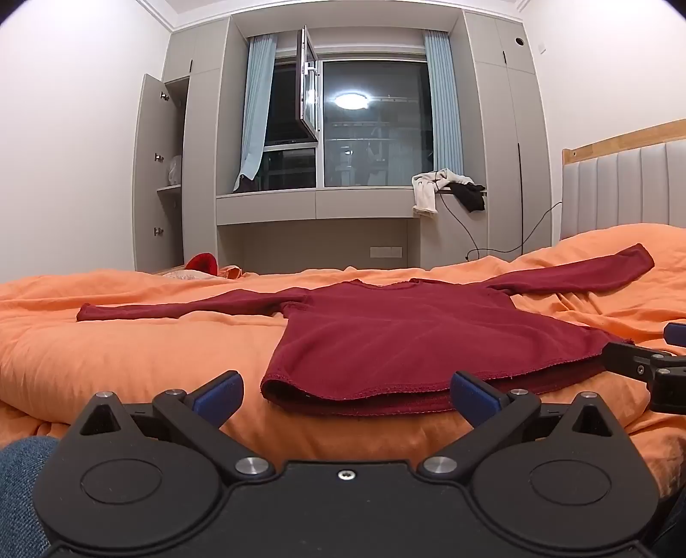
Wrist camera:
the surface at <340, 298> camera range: 2.0 feet.
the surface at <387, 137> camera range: 8.7 feet.
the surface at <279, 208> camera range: 6.6 feet.
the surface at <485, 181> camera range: 6.4 feet.
